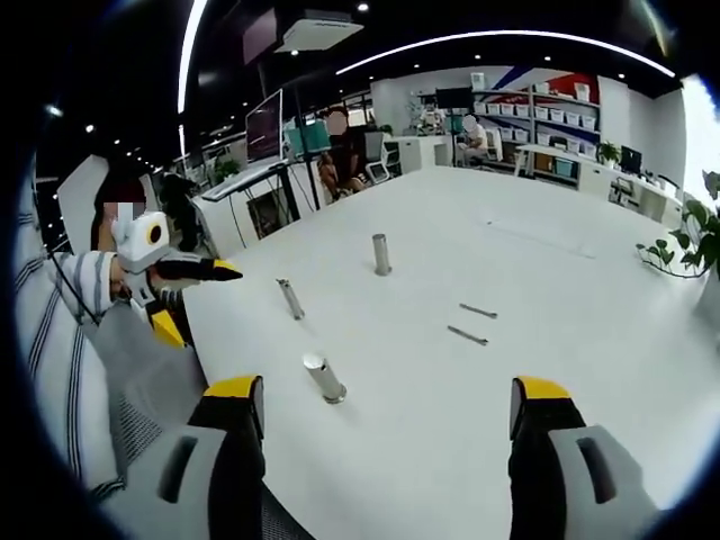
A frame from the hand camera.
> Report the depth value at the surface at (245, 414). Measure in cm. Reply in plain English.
It's 7.1 cm away.
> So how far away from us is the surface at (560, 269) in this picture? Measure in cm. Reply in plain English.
32.1 cm from the camera.
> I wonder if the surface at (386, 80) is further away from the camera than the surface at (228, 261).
yep
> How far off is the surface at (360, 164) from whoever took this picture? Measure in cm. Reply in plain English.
The surface at (360, 164) sits about 225.5 cm away.
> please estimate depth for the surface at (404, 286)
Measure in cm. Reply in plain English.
35.0 cm, roughly.
